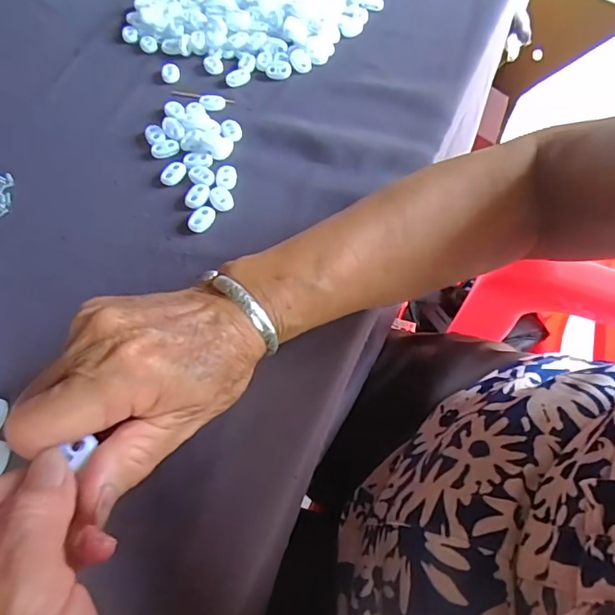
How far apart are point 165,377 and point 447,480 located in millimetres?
154

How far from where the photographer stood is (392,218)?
0.924 feet

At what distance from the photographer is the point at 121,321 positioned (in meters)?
0.201

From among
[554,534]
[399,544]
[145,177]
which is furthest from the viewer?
[145,177]

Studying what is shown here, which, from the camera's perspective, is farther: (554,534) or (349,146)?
(349,146)

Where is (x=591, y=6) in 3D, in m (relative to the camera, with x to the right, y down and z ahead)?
(0.554, -0.586, 0.947)

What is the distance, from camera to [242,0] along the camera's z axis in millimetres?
484

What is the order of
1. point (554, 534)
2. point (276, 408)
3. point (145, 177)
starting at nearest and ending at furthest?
point (554, 534), point (276, 408), point (145, 177)

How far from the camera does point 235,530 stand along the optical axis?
0.253 meters

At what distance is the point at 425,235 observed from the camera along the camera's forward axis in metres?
0.282

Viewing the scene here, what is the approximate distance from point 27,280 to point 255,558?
239mm

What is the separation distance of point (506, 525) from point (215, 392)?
14.3cm

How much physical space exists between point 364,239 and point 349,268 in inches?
0.85

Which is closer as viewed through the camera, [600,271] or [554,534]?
[554,534]

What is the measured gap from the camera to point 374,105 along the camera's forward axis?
41.8 cm

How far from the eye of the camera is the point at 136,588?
0.229 m

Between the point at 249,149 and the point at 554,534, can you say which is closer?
the point at 554,534

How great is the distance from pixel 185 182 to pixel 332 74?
0.579 feet

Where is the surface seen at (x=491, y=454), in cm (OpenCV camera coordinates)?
(9.5, 7.6, 25.2)

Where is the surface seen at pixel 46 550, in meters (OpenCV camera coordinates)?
(-0.078, 0.073, 0.145)

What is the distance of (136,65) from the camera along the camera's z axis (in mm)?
465

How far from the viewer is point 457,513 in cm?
23.5

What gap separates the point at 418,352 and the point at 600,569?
252 mm
